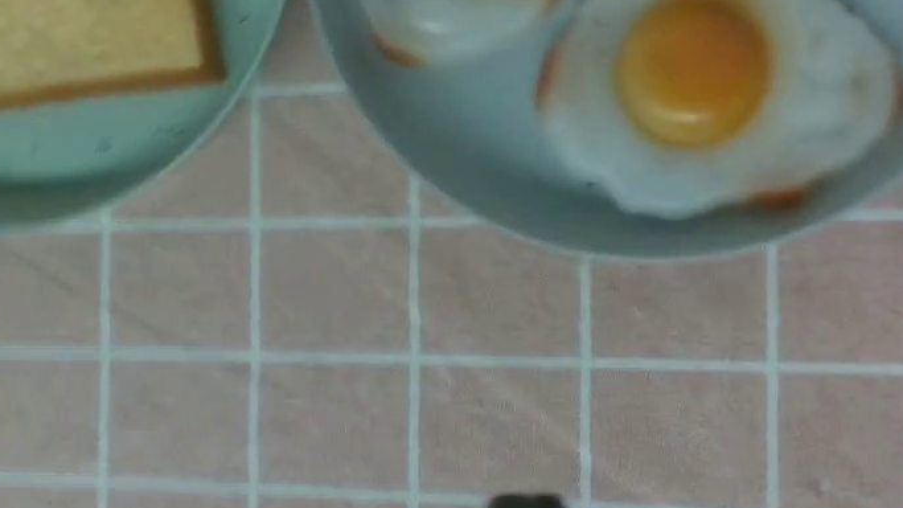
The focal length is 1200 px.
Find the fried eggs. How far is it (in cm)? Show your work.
Position in the image: (690, 68)
Edge pixels: (537, 100), (899, 89)
Apparent size = √((899 - 537)² + (100 - 89)²) = 362 px
Real size ≈ 8.9 cm
Distance from the camera = focal length · real size / apparent size = 1200 · 8.9 / 362 = 29.5 cm
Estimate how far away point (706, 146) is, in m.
0.31
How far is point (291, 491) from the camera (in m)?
0.35
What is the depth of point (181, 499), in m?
0.36
